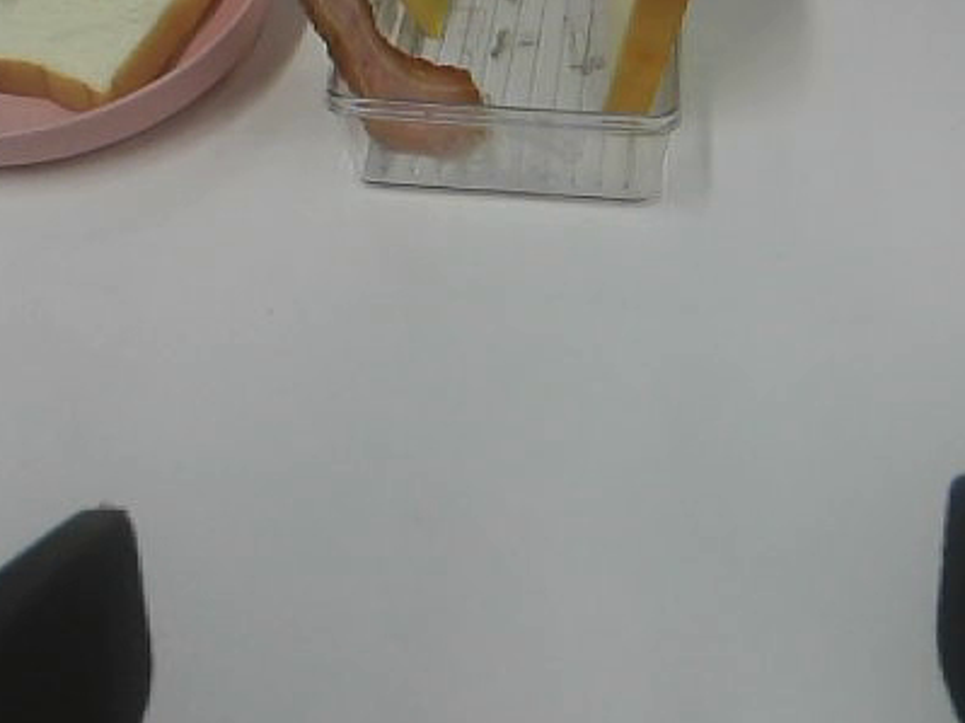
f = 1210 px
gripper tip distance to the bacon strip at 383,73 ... 36 cm.
